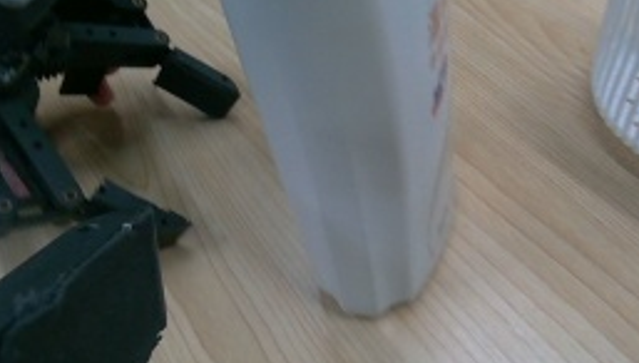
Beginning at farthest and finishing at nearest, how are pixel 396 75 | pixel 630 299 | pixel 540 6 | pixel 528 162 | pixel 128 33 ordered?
pixel 540 6 → pixel 128 33 → pixel 528 162 → pixel 630 299 → pixel 396 75

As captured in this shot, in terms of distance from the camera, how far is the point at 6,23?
212 mm

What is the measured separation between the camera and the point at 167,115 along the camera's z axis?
0.312m

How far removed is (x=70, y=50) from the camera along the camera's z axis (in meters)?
0.250

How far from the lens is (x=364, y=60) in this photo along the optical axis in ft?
0.415

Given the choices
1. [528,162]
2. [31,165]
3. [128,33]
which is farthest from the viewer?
[128,33]

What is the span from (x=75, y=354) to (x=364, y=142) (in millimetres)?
93

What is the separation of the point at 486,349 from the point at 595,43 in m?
0.190

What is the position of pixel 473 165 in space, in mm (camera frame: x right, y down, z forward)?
(73, -8, 249)

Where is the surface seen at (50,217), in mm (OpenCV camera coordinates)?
(-105, 14, 224)

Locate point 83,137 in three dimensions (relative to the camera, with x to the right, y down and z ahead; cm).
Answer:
(-12.9, -2.4, 31.3)

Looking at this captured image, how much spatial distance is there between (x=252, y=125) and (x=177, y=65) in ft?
0.155

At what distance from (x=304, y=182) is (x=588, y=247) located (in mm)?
127

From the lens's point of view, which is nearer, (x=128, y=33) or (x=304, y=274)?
(x=304, y=274)

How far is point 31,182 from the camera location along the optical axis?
0.724 ft

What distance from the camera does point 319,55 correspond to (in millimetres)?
125

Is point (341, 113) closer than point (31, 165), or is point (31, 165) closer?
point (341, 113)

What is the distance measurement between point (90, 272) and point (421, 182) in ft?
0.378

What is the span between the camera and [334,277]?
19.5cm

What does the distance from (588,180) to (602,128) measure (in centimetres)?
3.5

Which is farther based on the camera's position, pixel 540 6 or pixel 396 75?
pixel 540 6

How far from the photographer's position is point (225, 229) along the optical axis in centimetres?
25.4

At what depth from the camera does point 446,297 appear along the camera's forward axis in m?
0.210
